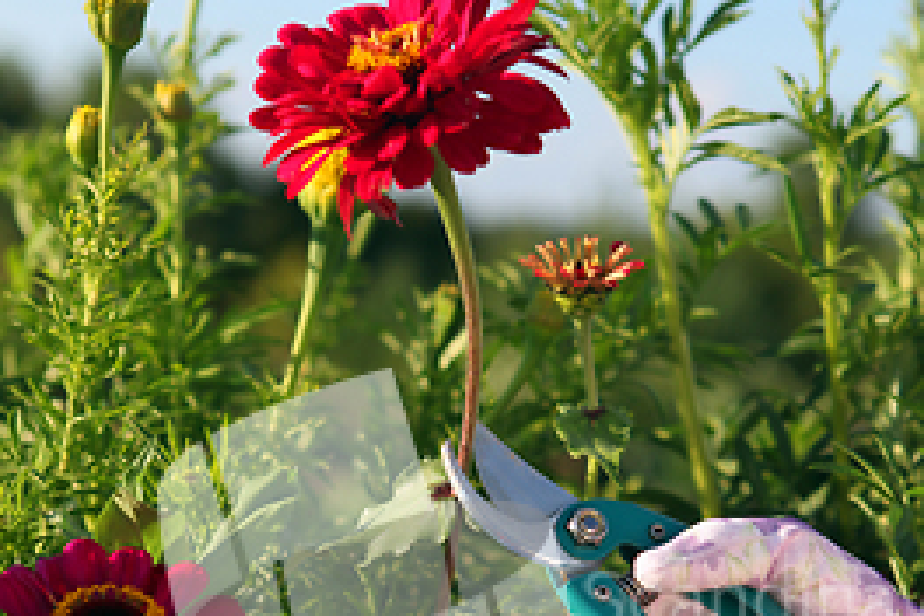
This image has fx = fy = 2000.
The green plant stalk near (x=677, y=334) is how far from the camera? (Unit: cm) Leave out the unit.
77.5

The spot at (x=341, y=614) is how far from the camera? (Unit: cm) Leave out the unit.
66.4

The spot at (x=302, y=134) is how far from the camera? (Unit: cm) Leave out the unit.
61.6

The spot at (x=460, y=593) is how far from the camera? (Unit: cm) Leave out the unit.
67.7

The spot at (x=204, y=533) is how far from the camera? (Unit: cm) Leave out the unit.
64.8

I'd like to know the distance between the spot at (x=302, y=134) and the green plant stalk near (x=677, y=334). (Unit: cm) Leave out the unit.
20.5

